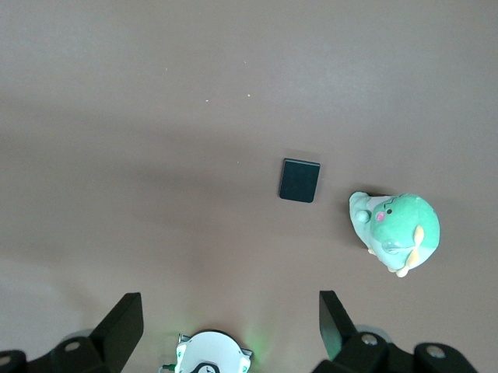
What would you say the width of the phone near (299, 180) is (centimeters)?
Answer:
7.4
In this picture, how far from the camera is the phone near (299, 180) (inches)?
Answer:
24.2
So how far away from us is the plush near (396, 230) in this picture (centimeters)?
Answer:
45.6
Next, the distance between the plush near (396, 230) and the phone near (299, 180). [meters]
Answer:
0.216
